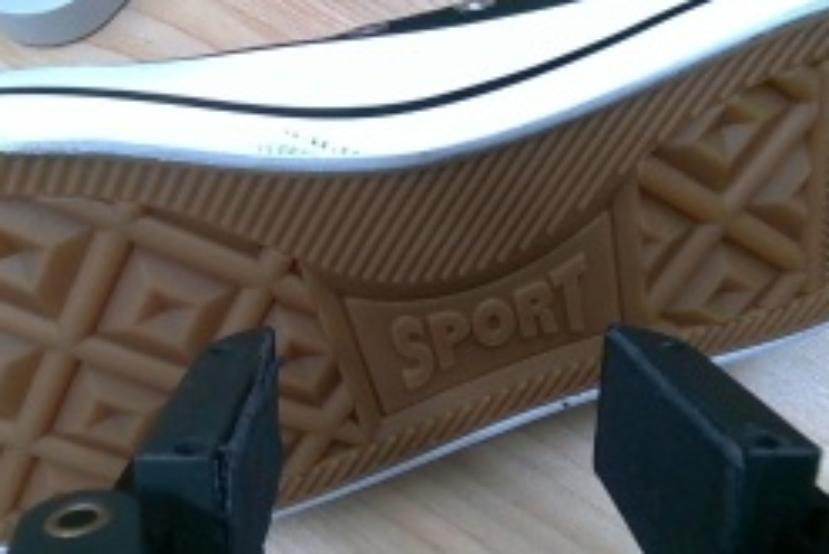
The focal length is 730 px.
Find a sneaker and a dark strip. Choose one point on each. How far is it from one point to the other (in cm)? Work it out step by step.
Sneaker: at (683, 152), depth ≈ 11.8 cm
Dark strip: at (360, 112), depth ≈ 11.3 cm
Gap in the image plane ≈ 5.2 cm
Depth gap = 11.8 − 11.3 = 0.5 cm
Straight-line distance = √(gap in the image plane² + depth gap²) = √(5.2² + 0.5²) = 5.2 cm
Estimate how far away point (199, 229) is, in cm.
11.0
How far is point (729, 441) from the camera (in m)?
0.07
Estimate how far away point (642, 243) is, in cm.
12.6
